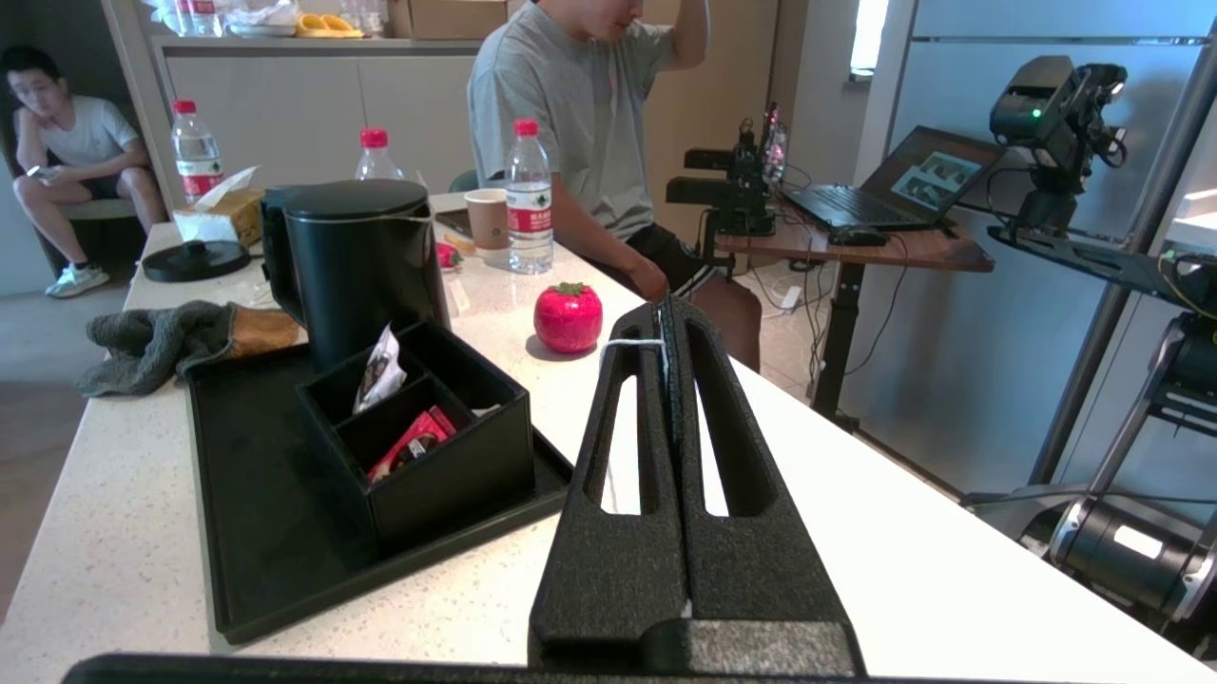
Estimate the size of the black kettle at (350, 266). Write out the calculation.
Physical size ≈ 15.1 cm
Endpoints: (336, 182), (365, 347)
Size in pixels = √((365 - 336)² + (347 - 182)²) = 168 px
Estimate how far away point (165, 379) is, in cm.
62.0
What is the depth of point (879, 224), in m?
1.241
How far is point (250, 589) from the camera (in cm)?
38.1
